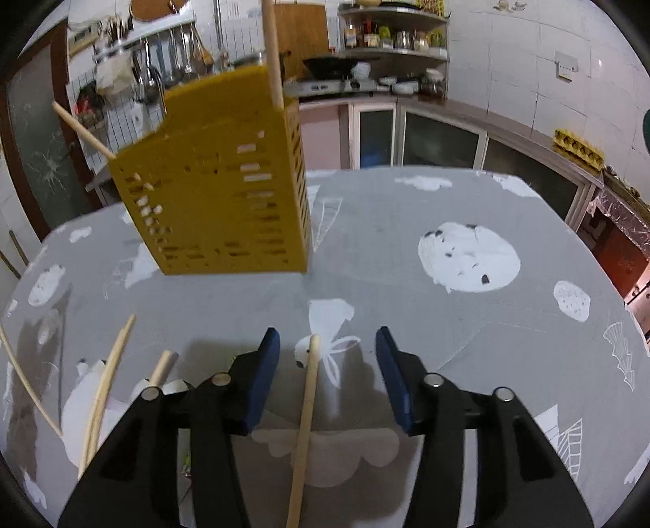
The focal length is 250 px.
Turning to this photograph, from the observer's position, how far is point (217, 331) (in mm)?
168

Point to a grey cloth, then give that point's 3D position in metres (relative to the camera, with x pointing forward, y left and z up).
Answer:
(447, 325), at (0.159, -0.086, -0.041)

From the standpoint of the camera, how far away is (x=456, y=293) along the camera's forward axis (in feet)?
0.585

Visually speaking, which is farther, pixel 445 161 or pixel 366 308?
pixel 445 161

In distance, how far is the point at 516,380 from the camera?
0.395 feet

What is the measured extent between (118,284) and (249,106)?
0.750 ft

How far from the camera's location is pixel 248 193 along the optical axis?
6.28 inches

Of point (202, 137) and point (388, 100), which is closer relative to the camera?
point (202, 137)

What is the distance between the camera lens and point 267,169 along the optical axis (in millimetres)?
147

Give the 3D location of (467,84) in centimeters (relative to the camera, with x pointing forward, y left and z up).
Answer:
(111.5, -93.3, 120.0)

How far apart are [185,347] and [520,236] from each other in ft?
1.140

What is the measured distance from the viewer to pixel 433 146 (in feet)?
3.622

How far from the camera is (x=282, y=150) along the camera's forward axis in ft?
0.457

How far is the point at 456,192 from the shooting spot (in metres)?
0.284

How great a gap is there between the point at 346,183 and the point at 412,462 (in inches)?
11.49

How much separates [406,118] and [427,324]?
1.339 meters

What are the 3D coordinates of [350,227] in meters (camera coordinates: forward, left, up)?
(0.241, -0.024, 0.038)

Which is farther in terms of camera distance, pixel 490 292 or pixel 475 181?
pixel 475 181

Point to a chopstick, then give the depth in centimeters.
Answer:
(305, 414), 12.4 centimeters
